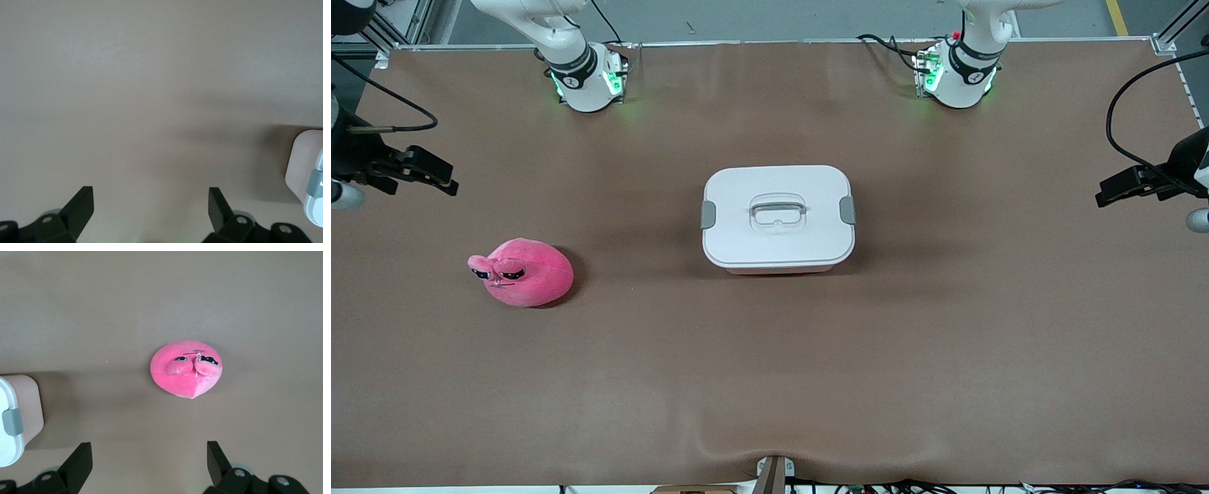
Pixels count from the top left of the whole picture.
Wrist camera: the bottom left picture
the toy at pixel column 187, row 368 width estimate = 0.172 m
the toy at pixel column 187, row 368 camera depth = 0.406 m
